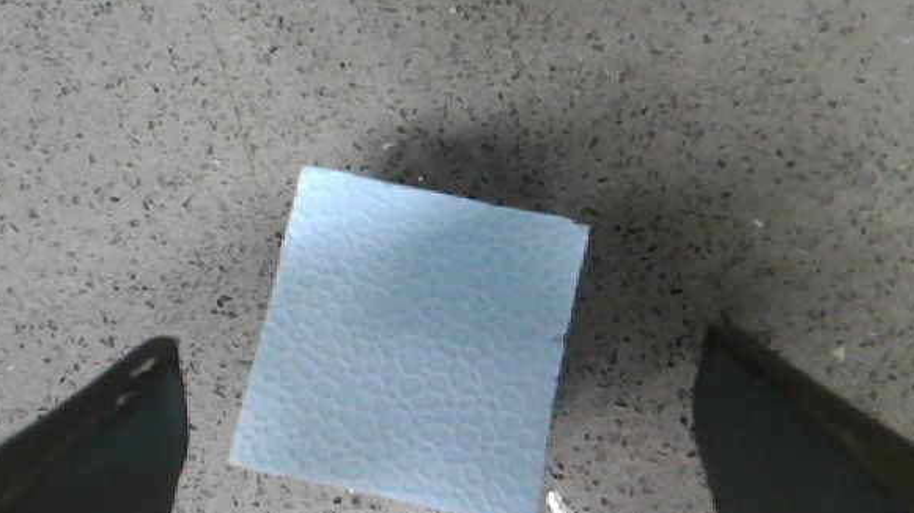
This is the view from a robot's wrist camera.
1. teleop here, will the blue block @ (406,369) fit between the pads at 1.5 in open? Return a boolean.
false
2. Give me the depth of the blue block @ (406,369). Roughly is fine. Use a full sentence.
The range from the camera to the blue block @ (406,369) is 15 cm.
